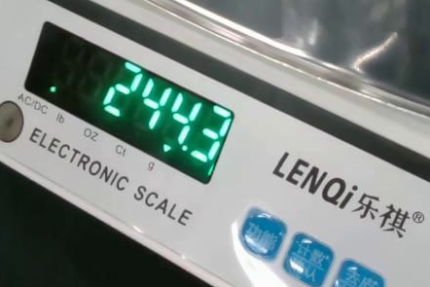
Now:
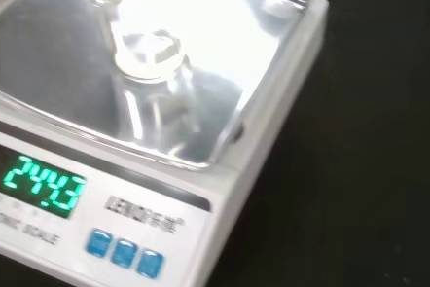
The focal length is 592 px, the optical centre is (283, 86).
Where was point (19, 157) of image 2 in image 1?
[125, 64]
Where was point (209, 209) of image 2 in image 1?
out of view
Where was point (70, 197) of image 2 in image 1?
[211, 143]
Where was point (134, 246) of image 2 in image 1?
[327, 251]
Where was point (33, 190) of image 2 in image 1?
[149, 123]
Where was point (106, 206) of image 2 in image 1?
[274, 170]
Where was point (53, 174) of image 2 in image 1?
[181, 98]
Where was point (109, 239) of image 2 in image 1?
[280, 231]
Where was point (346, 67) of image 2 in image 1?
out of view
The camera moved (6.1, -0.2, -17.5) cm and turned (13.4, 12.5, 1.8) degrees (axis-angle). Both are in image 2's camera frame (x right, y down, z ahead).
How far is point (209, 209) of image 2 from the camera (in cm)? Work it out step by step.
In image 1: out of view, so can't triangulate
Depth ≈ 33.1 cm
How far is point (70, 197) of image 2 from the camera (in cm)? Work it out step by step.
In image 1: (211, 143)
Lens distortion: small
Corrected for the turn = (211, 143) rotated by (-13.4, -12.5, -1.8) degrees = (70, 301)
Disparity in y = 301 - 197 = 104 px
Pixels from centre = 301 - 86 = 215 px
Depth = (focal length · move down - pixels from centre · move ahead) / disparity = (592 · (-0.2) - 215 · (-17.5)) / 104 = (-118.4 - (-3762.5)) / 104 = 3644.1 / 104 = 35.0 cm
